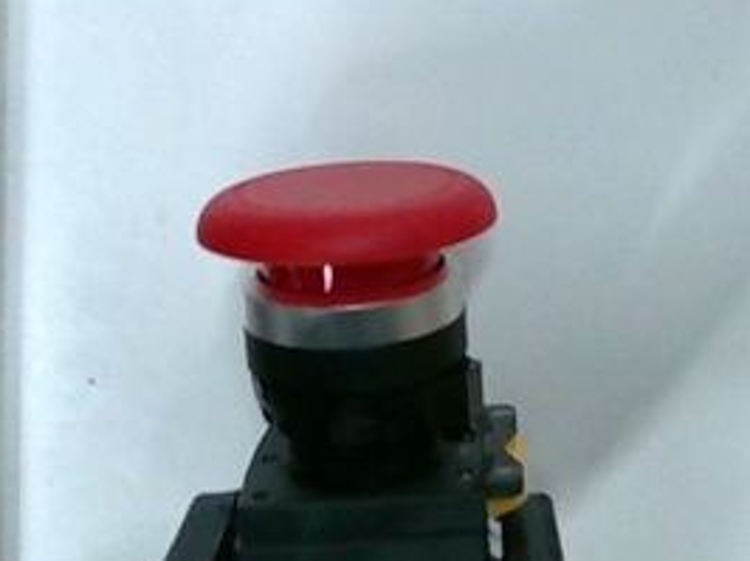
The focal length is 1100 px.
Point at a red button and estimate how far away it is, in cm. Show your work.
Position in the image: (334, 232)
Endpoints: (202, 243), (491, 223)
Apparent span = √((491 − 202)² + (243 − 223)²) = 290 px
Physical span ≈ 3.8 cm
Distance = focal length × physical span / apparent span = 1100 × 3.8 / 290 = 14.4 cm
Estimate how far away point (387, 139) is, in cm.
24.3
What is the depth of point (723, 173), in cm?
24.4
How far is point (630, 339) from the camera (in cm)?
25.2
